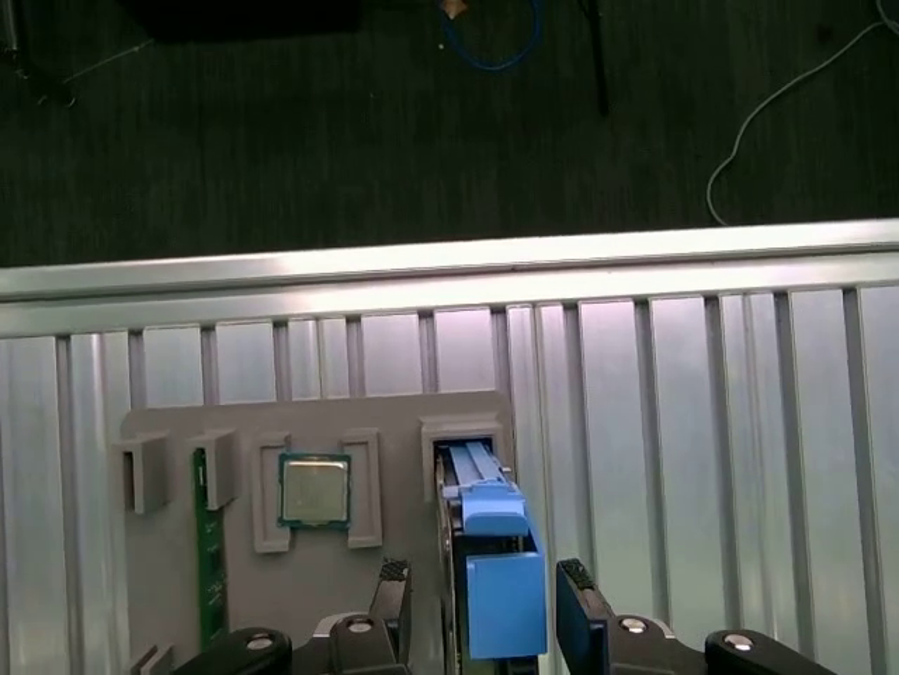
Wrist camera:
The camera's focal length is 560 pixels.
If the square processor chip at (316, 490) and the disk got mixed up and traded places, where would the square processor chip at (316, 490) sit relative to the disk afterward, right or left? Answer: right
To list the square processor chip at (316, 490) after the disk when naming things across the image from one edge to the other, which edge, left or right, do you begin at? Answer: right
